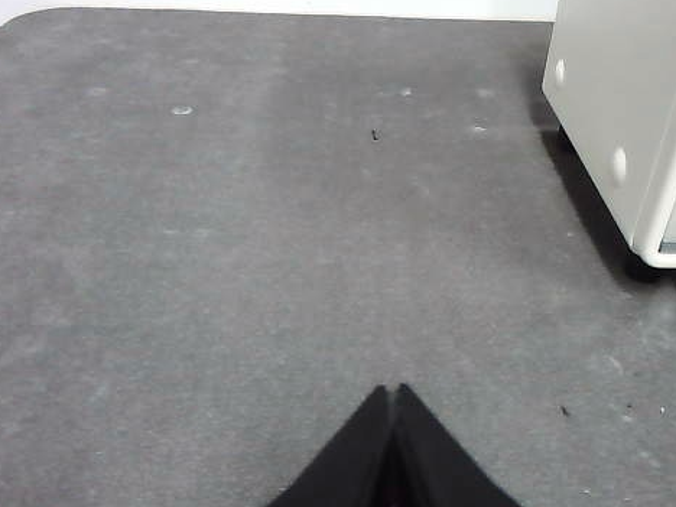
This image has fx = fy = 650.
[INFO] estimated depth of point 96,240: 36.5 cm.
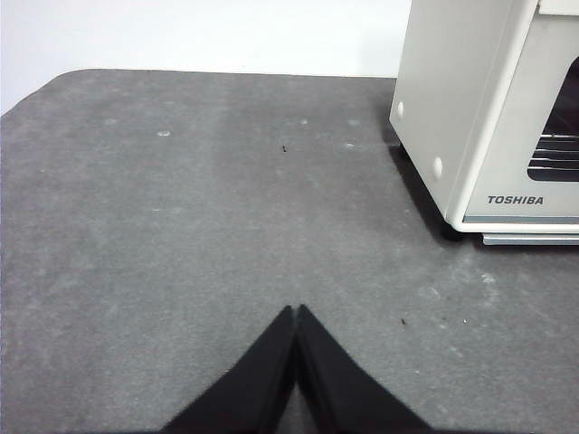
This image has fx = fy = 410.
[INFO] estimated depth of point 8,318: 25.9 cm.
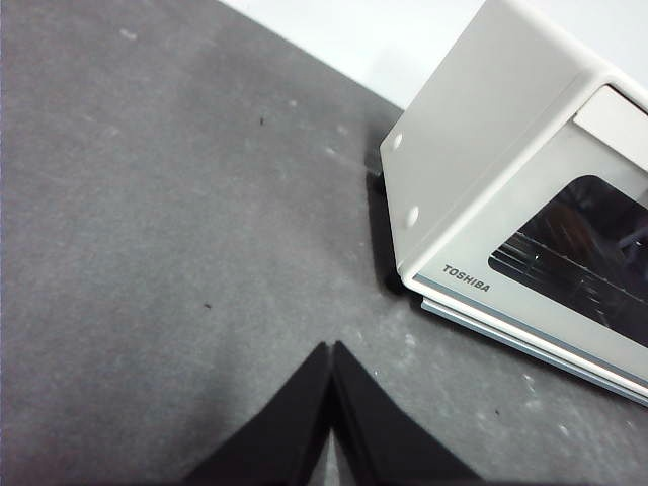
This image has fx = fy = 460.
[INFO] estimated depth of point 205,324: 25.1 cm.
